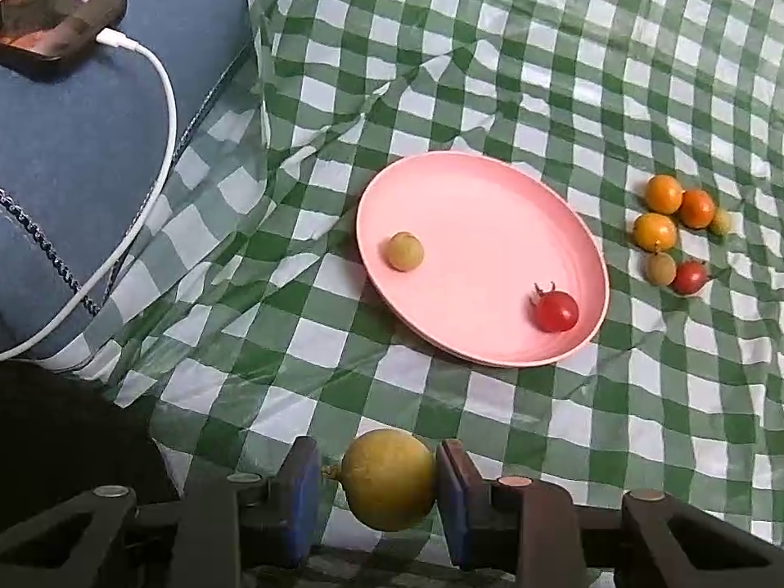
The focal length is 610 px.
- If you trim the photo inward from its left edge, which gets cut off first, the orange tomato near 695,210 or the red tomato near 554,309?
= the red tomato
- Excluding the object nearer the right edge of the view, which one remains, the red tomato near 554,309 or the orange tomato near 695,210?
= the red tomato
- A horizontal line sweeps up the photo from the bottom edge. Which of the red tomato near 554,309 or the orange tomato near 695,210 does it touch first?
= the red tomato
